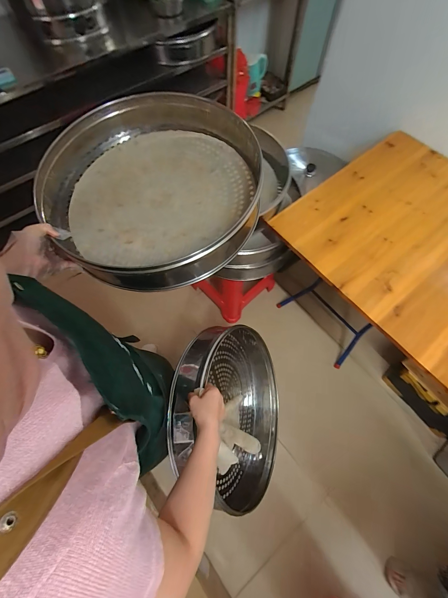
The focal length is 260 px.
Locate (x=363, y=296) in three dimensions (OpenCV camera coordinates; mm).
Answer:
(431, -7, 796)

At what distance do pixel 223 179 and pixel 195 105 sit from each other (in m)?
0.204

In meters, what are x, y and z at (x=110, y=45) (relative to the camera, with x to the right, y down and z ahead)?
(-0.586, -1.306, 1.329)

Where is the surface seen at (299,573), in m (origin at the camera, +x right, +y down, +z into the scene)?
(0.343, 1.257, 1.179)

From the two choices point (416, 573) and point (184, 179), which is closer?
point (184, 179)

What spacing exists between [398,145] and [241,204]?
87.3 cm

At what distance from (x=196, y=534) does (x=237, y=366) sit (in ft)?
2.014

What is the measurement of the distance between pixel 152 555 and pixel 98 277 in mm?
508

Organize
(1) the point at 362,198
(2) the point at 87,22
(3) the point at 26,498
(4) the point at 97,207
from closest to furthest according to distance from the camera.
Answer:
(3) the point at 26,498, (4) the point at 97,207, (1) the point at 362,198, (2) the point at 87,22

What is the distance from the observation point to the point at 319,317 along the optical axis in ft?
5.100

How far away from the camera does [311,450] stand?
1259mm

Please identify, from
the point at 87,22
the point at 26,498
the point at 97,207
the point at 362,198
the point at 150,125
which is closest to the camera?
the point at 26,498

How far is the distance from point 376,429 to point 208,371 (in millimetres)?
1076

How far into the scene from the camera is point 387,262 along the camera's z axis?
851 mm

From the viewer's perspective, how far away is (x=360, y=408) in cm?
135.5

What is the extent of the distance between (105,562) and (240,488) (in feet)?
2.448

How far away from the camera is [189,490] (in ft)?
1.279

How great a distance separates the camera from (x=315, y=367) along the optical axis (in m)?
1.472

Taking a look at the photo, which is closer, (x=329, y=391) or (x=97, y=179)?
(x=97, y=179)

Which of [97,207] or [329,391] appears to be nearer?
[97,207]

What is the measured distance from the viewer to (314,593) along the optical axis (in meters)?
1.121

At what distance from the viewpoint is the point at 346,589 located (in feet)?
3.679

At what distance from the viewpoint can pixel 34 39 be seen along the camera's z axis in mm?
1217
